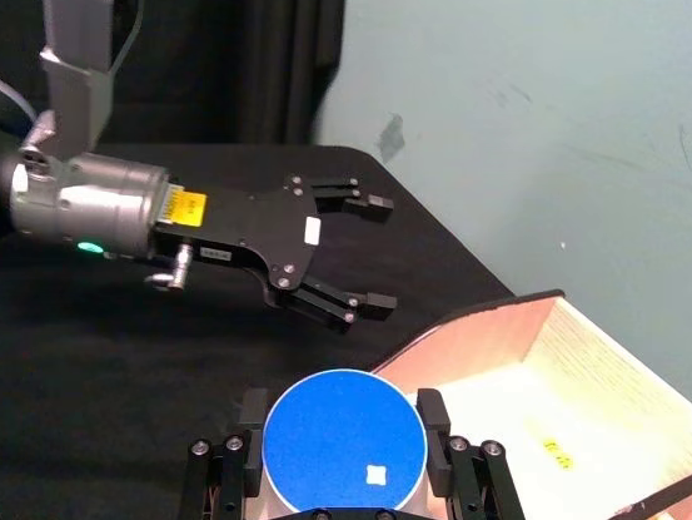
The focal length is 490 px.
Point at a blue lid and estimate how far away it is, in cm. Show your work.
Location: (343, 432)
Edges: (264, 441), (424, 437)
Span in pixels = √((424 − 264)² + (441 − 437)²) = 160 px
Physical span ≈ 4.6 cm
Depth = focal length × physical span ÷ span in pixels = 490 × 4.6 ÷ 160 = 14.1 cm
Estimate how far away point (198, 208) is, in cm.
29.6
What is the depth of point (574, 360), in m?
0.277
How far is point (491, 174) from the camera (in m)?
0.555
